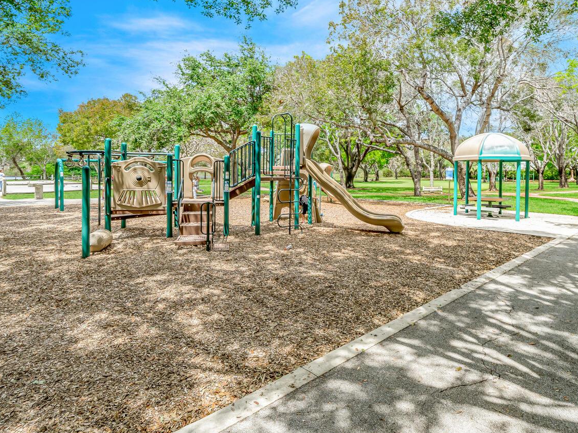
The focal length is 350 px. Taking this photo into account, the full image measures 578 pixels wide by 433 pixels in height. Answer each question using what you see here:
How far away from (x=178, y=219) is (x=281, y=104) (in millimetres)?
15246

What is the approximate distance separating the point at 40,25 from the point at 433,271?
14.5 m

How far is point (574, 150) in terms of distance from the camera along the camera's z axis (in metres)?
39.7

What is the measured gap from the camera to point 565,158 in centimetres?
4219

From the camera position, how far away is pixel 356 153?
106ft

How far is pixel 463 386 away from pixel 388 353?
69cm

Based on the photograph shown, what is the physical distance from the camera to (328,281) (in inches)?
219

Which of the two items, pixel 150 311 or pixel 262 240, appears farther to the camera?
pixel 262 240

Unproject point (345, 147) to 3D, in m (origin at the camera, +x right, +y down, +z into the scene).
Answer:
(5.32, -6.49, 32.40)

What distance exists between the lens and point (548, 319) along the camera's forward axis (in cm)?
399

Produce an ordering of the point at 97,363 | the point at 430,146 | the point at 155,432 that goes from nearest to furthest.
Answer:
the point at 155,432, the point at 97,363, the point at 430,146

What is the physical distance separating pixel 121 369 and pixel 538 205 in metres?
19.2

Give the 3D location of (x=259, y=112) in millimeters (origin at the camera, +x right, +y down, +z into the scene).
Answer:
(-1834, -6764, 22772)

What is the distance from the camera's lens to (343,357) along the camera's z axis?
3234 millimetres

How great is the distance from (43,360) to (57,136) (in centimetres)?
5502

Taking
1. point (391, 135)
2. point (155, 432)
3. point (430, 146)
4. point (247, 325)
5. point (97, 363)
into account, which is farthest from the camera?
point (391, 135)

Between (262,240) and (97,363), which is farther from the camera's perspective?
(262,240)

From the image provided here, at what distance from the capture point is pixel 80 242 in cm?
836

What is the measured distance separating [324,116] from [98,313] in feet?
61.5

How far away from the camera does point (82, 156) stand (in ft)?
27.4

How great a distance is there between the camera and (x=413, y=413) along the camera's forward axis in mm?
2462

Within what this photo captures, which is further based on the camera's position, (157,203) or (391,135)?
(391,135)

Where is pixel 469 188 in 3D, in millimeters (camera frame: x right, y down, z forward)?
(10323, -1646, 19788)
